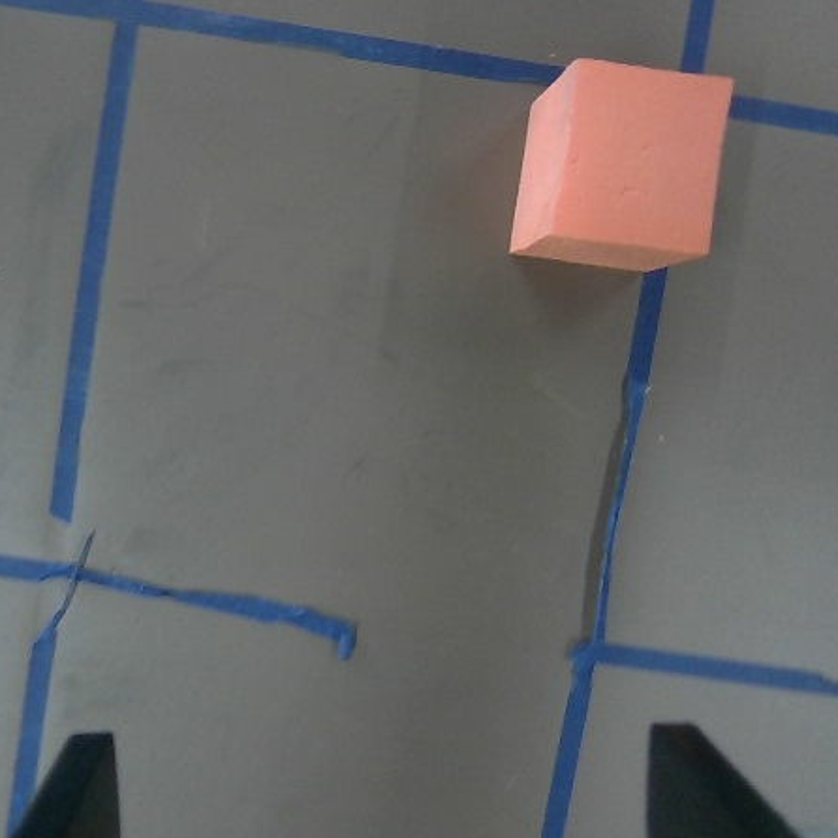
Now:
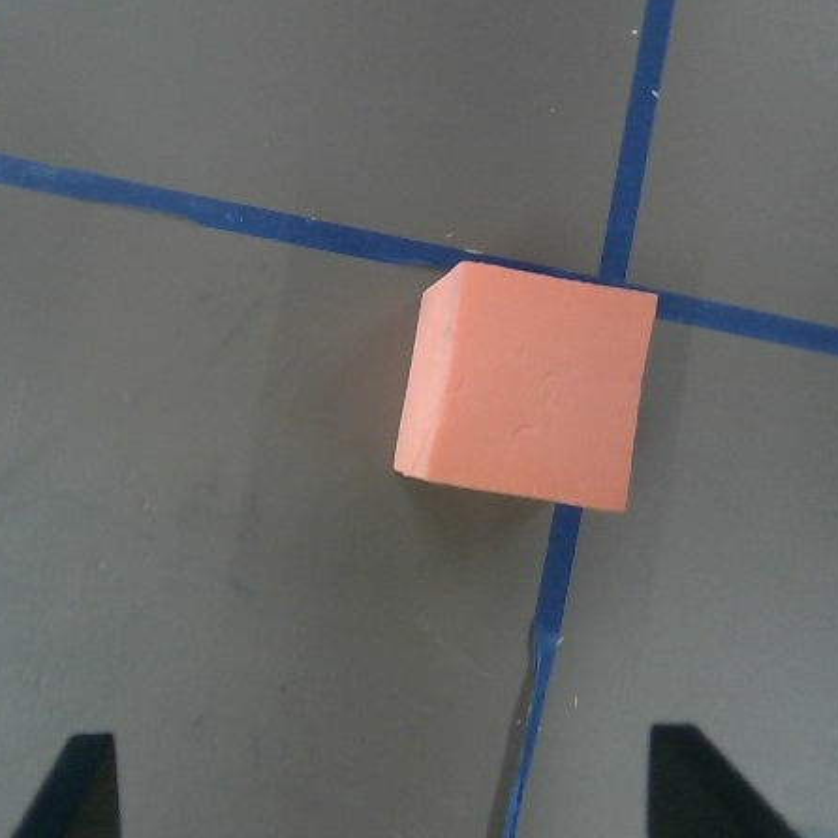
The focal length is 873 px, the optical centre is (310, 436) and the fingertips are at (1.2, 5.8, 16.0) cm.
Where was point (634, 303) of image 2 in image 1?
[714, 85]
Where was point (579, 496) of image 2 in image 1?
[672, 243]
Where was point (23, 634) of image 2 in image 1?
[218, 398]
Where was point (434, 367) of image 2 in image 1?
[549, 154]
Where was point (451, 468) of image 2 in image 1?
[570, 226]
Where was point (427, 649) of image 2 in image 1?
[539, 401]
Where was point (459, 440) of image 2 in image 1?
[576, 203]
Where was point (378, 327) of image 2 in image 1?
[494, 136]
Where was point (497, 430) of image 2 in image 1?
[607, 194]
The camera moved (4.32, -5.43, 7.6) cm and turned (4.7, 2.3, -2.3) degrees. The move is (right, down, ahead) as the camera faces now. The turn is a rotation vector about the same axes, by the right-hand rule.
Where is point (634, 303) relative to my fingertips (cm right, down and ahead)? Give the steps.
Match in image 1: (714, 85)
Lens distortion: small
Corrected for the turn = (714, 85) rotated by (-4.7, -2.3, 2.3) degrees = (673, 186)
Shift in y = 186 - 303 = -117 px
Pixels from centre = 186 - 436 = -250 px
Depth = (focal length · move down - pixels from centre · move ahead) / shift = (873 · (-5.43) - (-250) · 7.6) / (-117) = (-4740.39 - (-1900)) / (-117) = -2840.39 / (-117) = 24.3 cm
Right of the camera = (x - centre x) · depth / focal length = (634 - 310) · 24.3 / 873 = 9.0 cm
Down from the camera = (y - centre y) · depth / focal length = (303 - 436) · 24.3 / 873 = -3.7 cm
From the fingertips = (right, down, depth) - fingertips = (9.0, -3.7, 24.3) - (1.2, 5.8, 16.0) = (7.8, -9.5, 8.3) cm
Would the fingertips close on that exact spot? no
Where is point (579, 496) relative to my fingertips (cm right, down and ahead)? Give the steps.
Match in image 1: (672, 243)
Lens distortion: small
Corrected for the turn = (672, 243) rotated by (-4.7, -2.3, 2.3) degrees = (633, 333)
Shift in y = 333 - 496 = -163 px
Pixels from centre = 333 - 436 = -103 px
Depth = (focal length · move down - pixels from centre · move ahead) / shift = (873 · (-5.43) - (-103) · 7.6) / (-163) = (-4740.39 - (-782.8)) / (-163) = -3957.59 / (-163) = 24.3 cm
Right of the camera = (x - centre x) · depth / focal length = (579 - 310) · 24.3 / 873 = 7.5 cm
Down from the camera = (y - centre y) · depth / focal length = (496 - 436) · 24.3 / 873 = 1.7 cm
From the fingertips = (right, down, depth) - fingertips = (7.5, 1.7, 24.3) - (1.2, 5.8, 16.0) = (6.3, -4.1, 8.3) cm
Would the fingertips close on that exact spot? no
